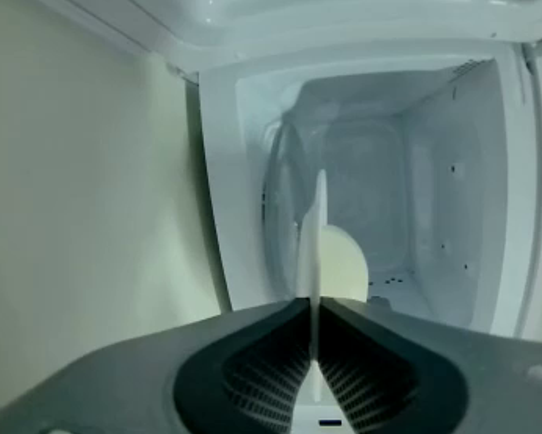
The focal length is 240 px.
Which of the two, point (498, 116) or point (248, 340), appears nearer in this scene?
point (248, 340)

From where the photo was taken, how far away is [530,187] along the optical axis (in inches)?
3.97

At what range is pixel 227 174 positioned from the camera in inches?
6.25

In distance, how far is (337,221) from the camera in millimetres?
406

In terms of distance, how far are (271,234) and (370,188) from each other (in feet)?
0.864

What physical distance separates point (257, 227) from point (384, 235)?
0.994 feet

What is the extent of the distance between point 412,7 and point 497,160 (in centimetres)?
11.9

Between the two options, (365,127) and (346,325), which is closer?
(346,325)

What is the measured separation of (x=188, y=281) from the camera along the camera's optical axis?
6.72 inches

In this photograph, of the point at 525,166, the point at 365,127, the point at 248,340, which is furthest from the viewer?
the point at 365,127

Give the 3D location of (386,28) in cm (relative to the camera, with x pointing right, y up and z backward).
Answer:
(5.7, 9.8, -9.0)

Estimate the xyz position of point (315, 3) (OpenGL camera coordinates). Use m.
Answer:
(0.016, 0.096, -0.080)

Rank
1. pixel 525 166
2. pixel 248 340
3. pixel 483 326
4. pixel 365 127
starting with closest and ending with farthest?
pixel 248 340, pixel 525 166, pixel 483 326, pixel 365 127

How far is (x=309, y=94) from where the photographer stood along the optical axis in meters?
0.257

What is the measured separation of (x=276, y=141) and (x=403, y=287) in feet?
1.055

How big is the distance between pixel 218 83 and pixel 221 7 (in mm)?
61

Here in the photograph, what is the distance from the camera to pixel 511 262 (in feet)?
0.385

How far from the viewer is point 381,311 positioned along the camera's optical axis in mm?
88

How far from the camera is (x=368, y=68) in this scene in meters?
0.127

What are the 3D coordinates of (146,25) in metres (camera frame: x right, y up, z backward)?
(-0.063, 0.086, -0.087)

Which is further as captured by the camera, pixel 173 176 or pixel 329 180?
pixel 329 180

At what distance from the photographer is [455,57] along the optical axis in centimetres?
9.8

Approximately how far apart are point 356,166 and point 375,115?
93mm
